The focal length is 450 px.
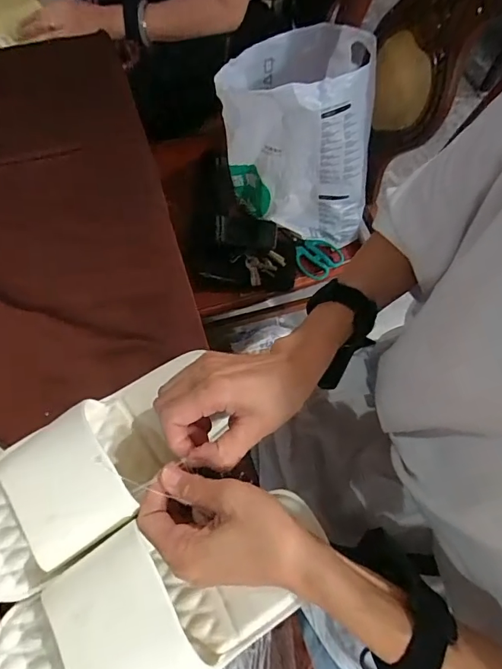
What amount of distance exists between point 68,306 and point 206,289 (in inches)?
16.37

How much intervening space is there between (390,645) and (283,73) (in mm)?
896

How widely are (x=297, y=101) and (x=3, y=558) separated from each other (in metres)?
0.657

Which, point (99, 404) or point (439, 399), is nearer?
point (439, 399)

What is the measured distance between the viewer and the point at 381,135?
771 millimetres

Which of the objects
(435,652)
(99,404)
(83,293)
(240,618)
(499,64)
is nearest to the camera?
(435,652)

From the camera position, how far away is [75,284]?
1.395 ft

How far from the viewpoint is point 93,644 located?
10.73 inches

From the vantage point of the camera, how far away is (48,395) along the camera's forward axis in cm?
37.7

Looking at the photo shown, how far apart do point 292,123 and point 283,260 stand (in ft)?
0.787

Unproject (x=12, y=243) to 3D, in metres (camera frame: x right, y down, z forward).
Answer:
(-0.244, -0.093, 0.442)

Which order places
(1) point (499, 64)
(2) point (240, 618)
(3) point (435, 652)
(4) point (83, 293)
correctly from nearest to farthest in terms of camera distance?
(3) point (435, 652)
(2) point (240, 618)
(4) point (83, 293)
(1) point (499, 64)

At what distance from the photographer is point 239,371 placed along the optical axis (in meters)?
0.326

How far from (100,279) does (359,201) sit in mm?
557

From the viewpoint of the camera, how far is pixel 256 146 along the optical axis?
746mm

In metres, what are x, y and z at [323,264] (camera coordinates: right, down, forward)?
(0.139, -0.135, 0.867)

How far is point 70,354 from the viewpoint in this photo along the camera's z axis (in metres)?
0.392

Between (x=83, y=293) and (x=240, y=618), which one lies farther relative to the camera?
(x=83, y=293)

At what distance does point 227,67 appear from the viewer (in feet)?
2.424

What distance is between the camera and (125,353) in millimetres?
399

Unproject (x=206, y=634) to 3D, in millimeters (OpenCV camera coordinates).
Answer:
(-30, 202, 306)

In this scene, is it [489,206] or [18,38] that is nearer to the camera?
[489,206]

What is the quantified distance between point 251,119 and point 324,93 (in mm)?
115
